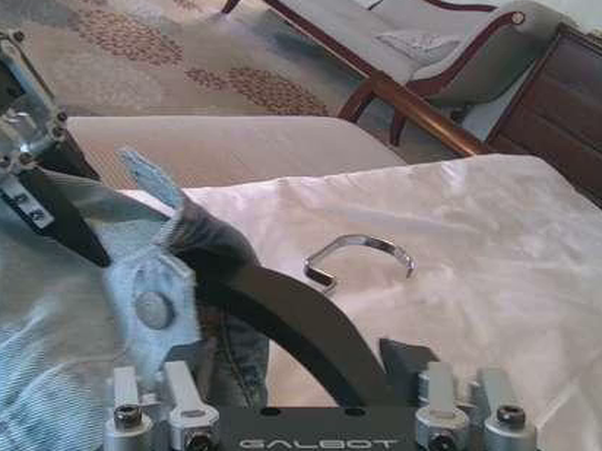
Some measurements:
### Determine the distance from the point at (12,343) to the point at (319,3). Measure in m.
3.35 meters.

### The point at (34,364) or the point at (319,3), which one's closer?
The point at (34,364).

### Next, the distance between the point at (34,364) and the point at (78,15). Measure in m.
2.85 meters.

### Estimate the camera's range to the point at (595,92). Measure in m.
2.69 meters.

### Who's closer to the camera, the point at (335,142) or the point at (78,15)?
The point at (335,142).

